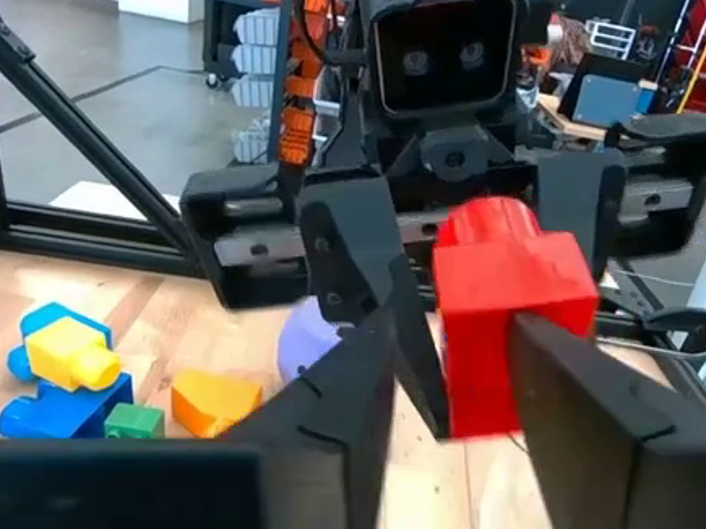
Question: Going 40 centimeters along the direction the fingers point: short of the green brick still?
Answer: nope

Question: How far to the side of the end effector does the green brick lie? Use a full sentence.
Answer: The left/right gap between the gripper fingers and the green brick measures 18.5 centimeters to the left.

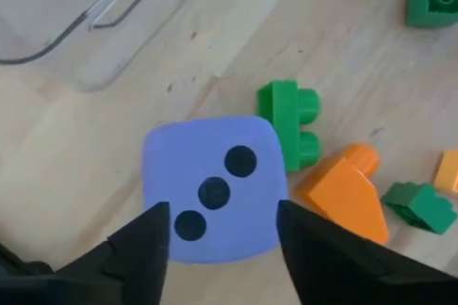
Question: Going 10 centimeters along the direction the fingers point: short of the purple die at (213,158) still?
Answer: nope

